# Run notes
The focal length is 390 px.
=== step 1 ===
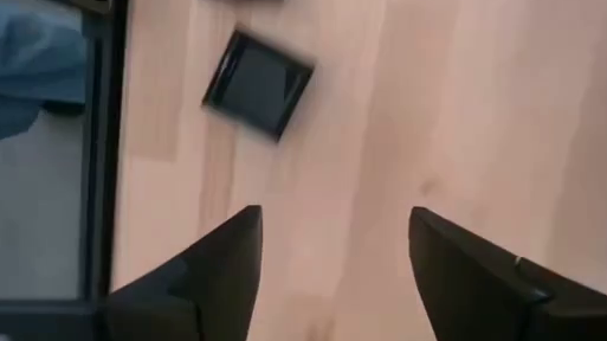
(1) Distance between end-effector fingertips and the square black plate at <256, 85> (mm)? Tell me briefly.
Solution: Around 191 millimeters to the square black plate at <256, 85>.
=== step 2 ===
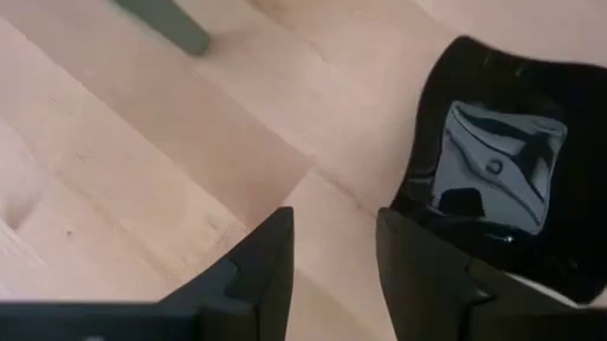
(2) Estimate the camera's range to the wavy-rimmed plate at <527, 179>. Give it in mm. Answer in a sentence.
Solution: I'd say 167 millimeters.
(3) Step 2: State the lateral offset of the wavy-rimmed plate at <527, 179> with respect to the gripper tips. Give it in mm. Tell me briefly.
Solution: 88 millimeters to the right, roughly.
